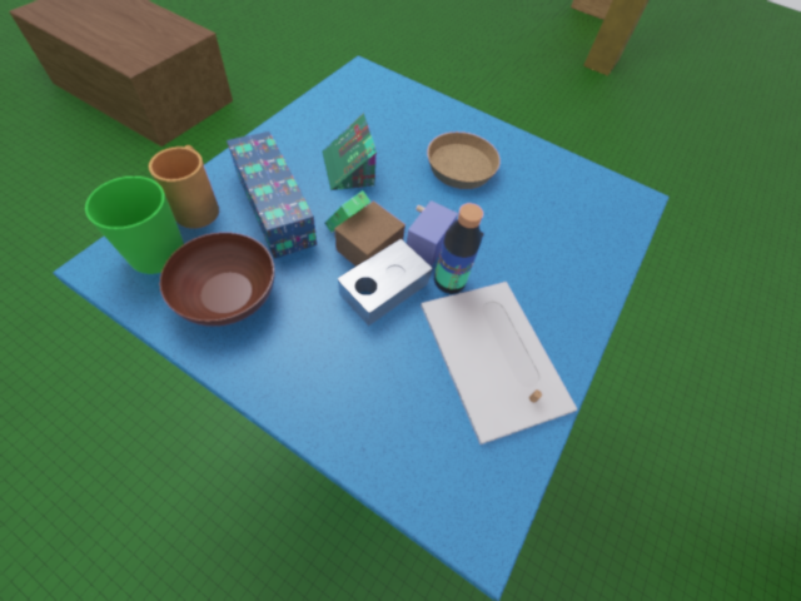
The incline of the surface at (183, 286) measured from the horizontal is 38 deg.
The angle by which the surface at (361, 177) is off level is 90 deg.
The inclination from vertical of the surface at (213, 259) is 54 deg.
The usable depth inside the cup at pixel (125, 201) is 103 mm.
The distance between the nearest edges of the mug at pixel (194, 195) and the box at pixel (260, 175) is 47 mm.
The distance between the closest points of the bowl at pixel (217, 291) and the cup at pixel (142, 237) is 19 mm.
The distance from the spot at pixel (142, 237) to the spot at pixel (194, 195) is 107 mm.
